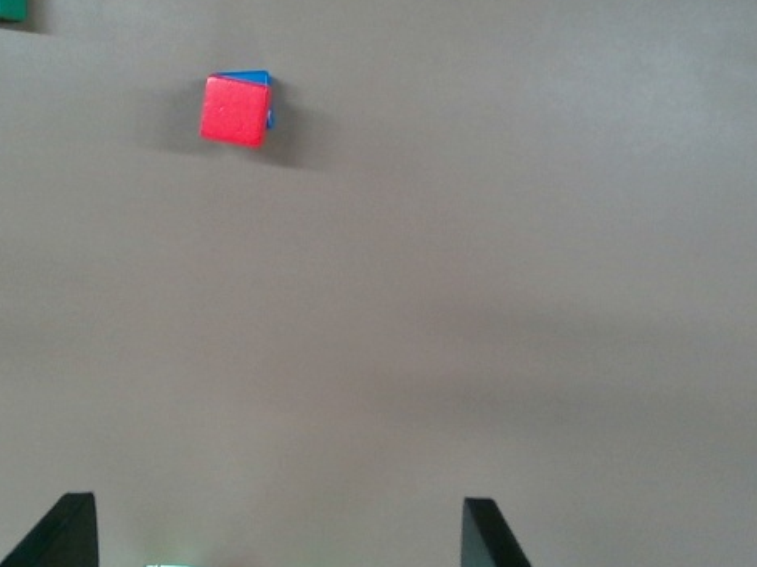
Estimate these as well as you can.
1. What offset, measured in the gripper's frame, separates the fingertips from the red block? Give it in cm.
Approximately 5.9cm left, 16.3cm up and 35.7cm forward.
